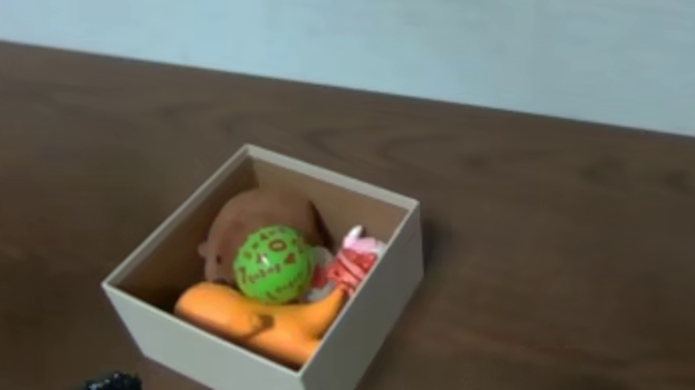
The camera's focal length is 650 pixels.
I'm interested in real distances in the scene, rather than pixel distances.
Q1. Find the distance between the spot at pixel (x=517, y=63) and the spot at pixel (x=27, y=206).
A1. 56.7 cm

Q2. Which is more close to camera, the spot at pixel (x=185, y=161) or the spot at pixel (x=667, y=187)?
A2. The spot at pixel (x=667, y=187)

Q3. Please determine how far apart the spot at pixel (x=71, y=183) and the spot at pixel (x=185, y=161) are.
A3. 12.6 cm

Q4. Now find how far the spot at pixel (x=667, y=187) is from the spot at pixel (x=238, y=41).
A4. 55.7 cm

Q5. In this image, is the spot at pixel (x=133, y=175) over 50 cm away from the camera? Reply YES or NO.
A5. YES

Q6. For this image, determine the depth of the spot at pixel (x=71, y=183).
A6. 78.6 cm

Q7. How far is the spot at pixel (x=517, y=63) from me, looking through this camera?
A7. 73.4 cm

